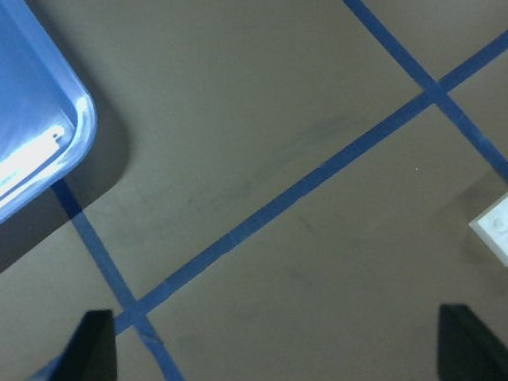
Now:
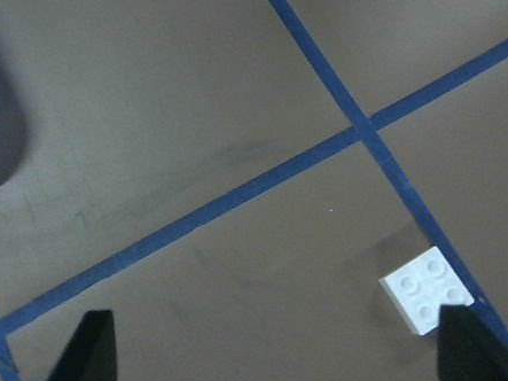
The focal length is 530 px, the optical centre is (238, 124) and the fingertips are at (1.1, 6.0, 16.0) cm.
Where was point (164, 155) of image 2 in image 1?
[257, 140]
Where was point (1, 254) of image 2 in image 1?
[128, 244]
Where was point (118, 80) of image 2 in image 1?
[203, 78]
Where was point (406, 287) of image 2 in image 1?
[498, 227]
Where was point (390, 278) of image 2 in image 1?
[482, 221]
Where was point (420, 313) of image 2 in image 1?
out of view
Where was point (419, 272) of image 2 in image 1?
[507, 213]
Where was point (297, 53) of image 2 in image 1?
[362, 30]
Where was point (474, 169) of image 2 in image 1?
out of view
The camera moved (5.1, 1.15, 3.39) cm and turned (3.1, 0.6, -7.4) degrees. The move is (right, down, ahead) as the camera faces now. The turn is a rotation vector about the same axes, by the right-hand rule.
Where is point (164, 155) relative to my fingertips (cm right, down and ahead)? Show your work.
In image 1: (257, 140)
Lens distortion: small
With the camera's turn undone = (257, 140) rotated by (-3.1, -0.6, 7.4) degrees = (247, 171)
Disparity in x = 247 - 164 = 83 px
Pixels from centre = 247 - 238 = 9 px
Depth = (focal length × move right - pixels from centre × move ahead) / disparity = (530 × 5.1 - 9 × 3.39) / 83 = (2703 - 30.51) / 83 = 2672.49 / 83 = 32.2 cm
Right of the camera = (x - centre x) × depth / focal length = (164 - 238) × 32.2 / 530 = -4.5 cm
Down from the camera = (y - centre y) × depth / focal length = (155 - 124) × 32.2 / 530 = 1.9 cm
Offset = (right, down, depth) - fingertips = (-4.5, 1.9, 32.2) - (1.1, 6.0, 16.0) = (-5.6, -4.1, 16.2) cm
If I closed now, would that point be between the fingertips? no
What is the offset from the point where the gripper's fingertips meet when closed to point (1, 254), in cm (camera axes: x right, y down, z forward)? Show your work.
In image 1: (128, 244)
Lens distortion: small
With the camera's turn undone = (128, 244) rotated by (-3.1, -0.6, 7.4) degrees = (104, 259)
Disparity in x = 104 - 1 = 103 px
Pixels from centre = 104 - 238 = -134 px
Depth = (focal length × move right - pixels from centre × move ahead) / disparity = (530 × 5.1 - (-134) × 3.39) / 103 = (2703 - (-454.26)) / 103 = 3157.26 / 103 = 30.7 cm
Right of the camera = (x - centre x) × depth / focal length = (1 - 238) × 30.7 / 530 = -13.7 cm
Down from the camera = (y - centre y) × depth / focal length = (254 - 124) × 30.7 / 530 = 7.5 cm
Offset = (right, down, depth) - fingertips = (-13.7, 7.5, 30.7) - (1.1, 6.0, 16.0) = (-14.8, 1.5, 14.7) cm
If I closed now, would that point be between the fingertips? no
